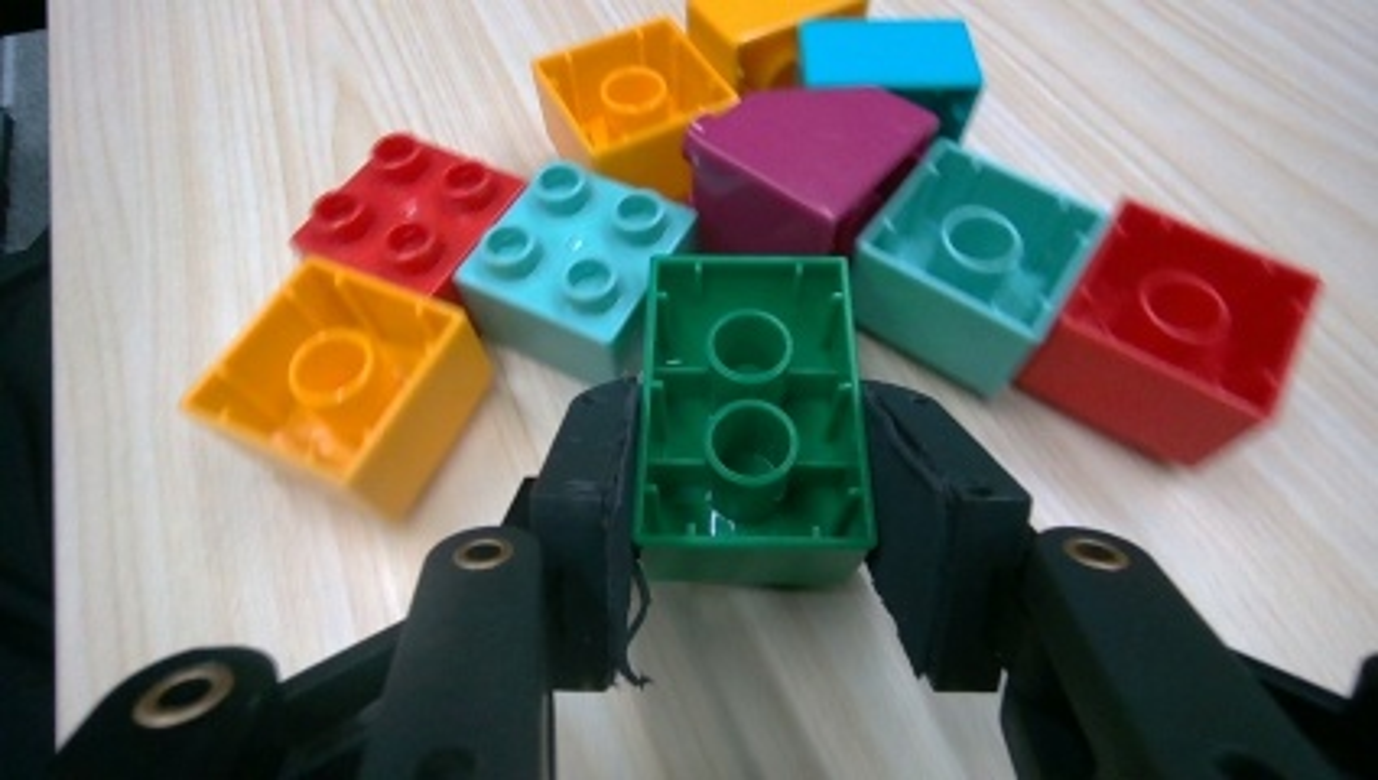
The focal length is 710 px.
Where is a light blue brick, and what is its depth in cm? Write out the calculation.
Location: (554, 277)
Endpoints: (530, 356), (609, 181)
Span in pixels = √((609 − 530)² + (356 − 181)²) = 192 px
Physical span ≈ 3.5 cm
Depth = focal length × physical span / span in pixels = 710 × 3.5 / 192 = 12.9 cm
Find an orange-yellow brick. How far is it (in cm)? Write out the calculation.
Location: (342, 388)
Endpoints: (250, 325), (459, 430)
Span in pixels = √((459 − 250)² + (430 − 325)²) = 234 px
Physical span ≈ 3.6 cm
Depth = focal length × physical span / span in pixels = 710 × 3.6 / 234 = 10.9 cm
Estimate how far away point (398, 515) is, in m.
0.114
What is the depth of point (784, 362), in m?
0.090
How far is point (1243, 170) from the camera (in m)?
0.153
